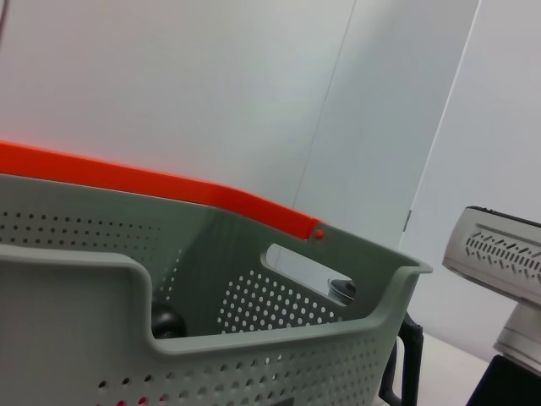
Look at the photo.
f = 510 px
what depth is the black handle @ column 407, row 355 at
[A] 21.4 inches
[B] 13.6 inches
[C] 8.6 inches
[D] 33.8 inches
[A]
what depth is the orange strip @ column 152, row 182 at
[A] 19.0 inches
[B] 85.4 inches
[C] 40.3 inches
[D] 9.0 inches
[A]
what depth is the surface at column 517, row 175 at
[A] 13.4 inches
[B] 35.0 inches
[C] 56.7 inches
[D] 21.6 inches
[B]
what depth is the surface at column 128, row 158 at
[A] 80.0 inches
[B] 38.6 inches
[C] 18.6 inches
[C]
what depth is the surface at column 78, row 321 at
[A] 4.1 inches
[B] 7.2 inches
[B]
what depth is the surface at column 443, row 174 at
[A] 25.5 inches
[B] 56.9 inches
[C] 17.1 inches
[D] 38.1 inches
[D]
